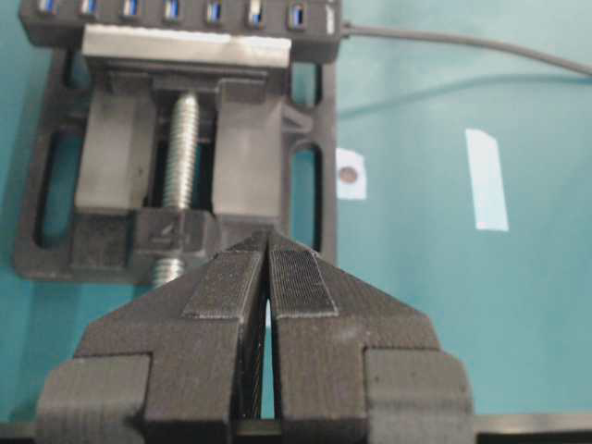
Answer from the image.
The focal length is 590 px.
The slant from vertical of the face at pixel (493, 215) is 90°.
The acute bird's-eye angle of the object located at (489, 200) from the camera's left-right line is 90°.
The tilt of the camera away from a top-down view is 22°.
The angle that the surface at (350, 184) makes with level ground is 1°.
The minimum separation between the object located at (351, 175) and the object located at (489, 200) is 5.9 centimetres.
